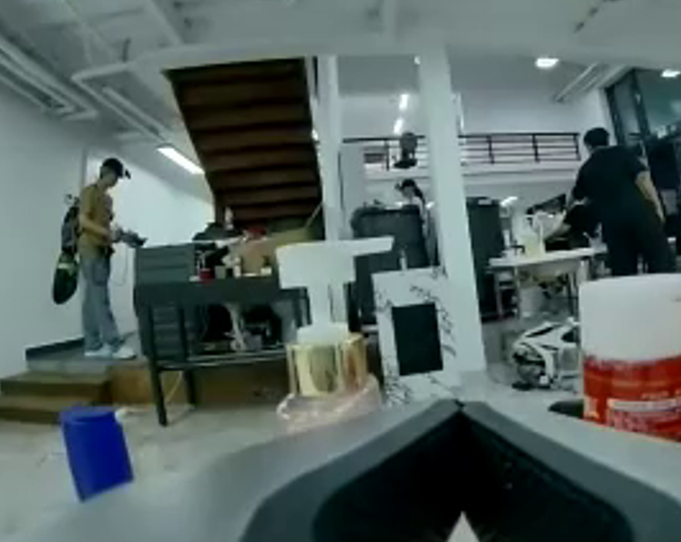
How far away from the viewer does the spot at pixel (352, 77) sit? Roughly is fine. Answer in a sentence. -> The distance from the camera to the spot at pixel (352, 77) comes out to 453 cm.
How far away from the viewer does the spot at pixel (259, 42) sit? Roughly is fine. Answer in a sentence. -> The distance from the camera to the spot at pixel (259, 42) comes out to 265 cm.
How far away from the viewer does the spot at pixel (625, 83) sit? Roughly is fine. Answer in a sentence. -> The distance from the camera to the spot at pixel (625, 83) comes out to 378 cm.
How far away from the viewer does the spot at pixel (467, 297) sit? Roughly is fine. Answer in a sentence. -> The distance from the camera to the spot at pixel (467, 297) comes out to 254 cm.
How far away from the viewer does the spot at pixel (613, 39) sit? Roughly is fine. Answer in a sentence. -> The distance from the camera to the spot at pixel (613, 39) comes out to 246 cm.
